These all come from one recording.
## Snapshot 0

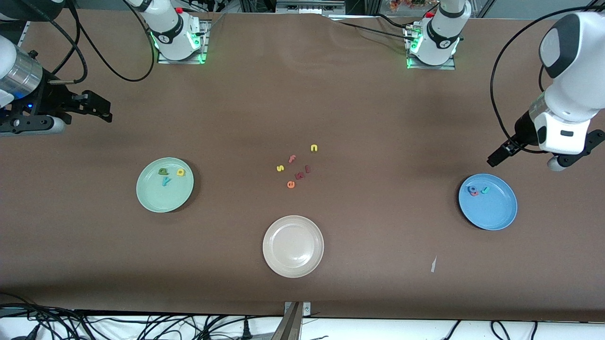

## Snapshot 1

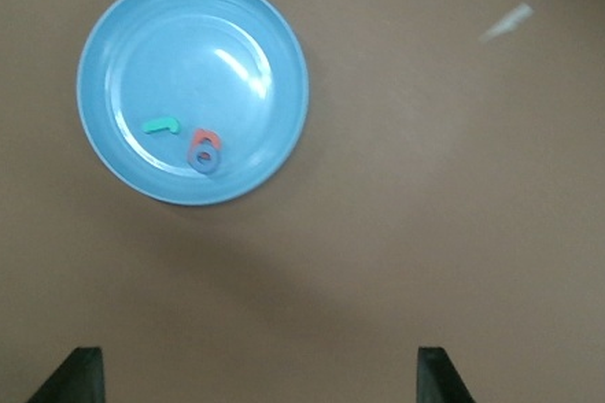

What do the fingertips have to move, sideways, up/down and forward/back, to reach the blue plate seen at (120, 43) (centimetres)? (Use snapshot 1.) left: 14.6, then up: 13.6, then forward: 32.0
